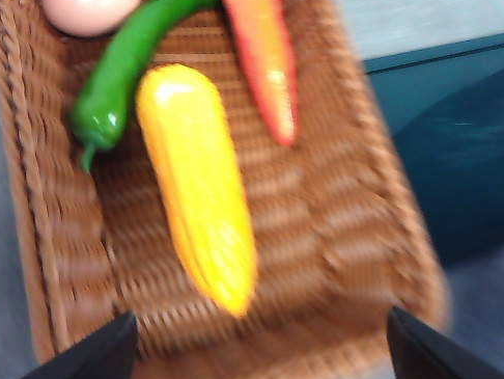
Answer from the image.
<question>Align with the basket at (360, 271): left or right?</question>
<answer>Right.</answer>
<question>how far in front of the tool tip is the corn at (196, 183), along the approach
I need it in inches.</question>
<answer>5.2 inches.</answer>
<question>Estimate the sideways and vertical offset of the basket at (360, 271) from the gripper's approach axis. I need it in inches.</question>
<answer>Right: 2.2 inches, down: 2.4 inches.</answer>
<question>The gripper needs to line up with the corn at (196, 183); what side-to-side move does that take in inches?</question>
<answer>Left: 1.4 inches.</answer>
